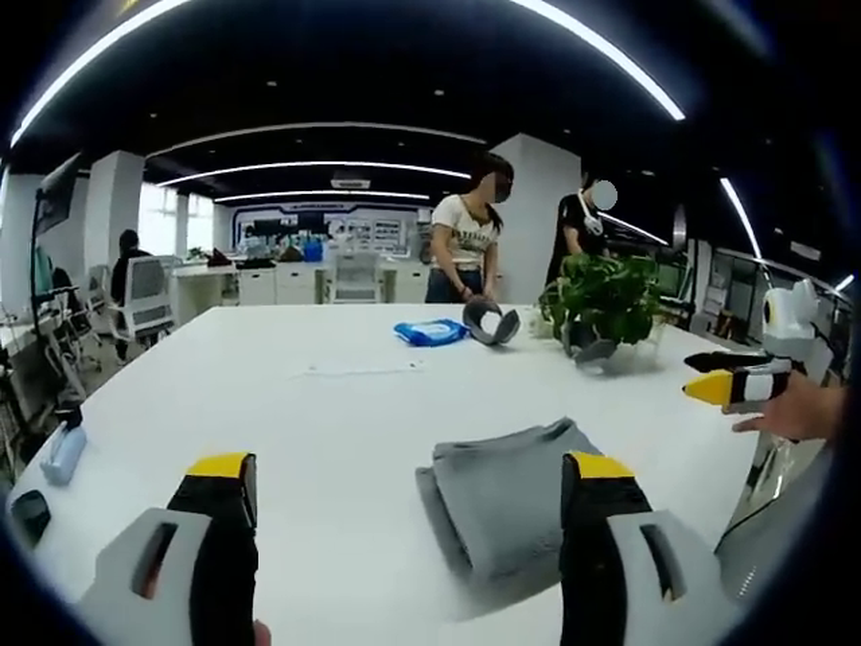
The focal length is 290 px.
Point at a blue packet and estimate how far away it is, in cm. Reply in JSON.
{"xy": [444, 330], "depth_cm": 75.9}
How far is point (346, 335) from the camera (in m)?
0.74
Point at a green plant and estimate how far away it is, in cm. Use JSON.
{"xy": [602, 292], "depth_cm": 61.0}
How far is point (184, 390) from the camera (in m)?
0.37
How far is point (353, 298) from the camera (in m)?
2.76
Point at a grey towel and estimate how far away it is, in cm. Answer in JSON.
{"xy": [491, 491], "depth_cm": 23.7}
